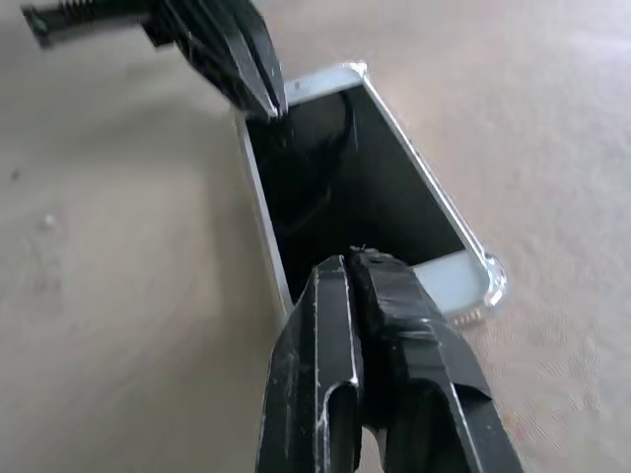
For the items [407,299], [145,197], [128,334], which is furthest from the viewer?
[145,197]

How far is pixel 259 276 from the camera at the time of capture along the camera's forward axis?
0.413ft

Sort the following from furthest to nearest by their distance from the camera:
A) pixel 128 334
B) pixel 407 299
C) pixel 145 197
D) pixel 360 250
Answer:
pixel 145 197
pixel 128 334
pixel 360 250
pixel 407 299

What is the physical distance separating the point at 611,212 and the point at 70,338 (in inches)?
6.91

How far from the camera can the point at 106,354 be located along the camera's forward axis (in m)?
0.12

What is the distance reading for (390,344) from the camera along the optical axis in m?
0.06

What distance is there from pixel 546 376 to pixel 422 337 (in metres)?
0.06

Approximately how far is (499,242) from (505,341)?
3.2 centimetres

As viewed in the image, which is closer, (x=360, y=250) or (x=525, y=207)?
(x=360, y=250)

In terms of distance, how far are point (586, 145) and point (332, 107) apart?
9.2cm

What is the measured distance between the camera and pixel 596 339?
3.94 inches

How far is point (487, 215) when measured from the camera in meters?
0.13

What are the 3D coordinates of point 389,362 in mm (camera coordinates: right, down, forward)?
(12, 19, 59)

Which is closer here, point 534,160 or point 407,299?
point 407,299

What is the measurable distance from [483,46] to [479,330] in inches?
5.51

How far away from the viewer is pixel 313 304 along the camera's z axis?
0.228ft

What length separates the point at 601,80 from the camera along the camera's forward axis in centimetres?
15.5

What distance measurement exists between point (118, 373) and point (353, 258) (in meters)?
0.08

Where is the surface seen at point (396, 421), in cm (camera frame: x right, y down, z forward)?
(1.3, 2.7, 5.7)

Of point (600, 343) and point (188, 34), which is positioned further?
point (188, 34)

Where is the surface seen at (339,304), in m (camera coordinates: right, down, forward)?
(0.005, 0.012, 0.068)

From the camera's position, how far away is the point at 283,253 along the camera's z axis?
115 millimetres

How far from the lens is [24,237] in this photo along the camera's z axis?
151 mm
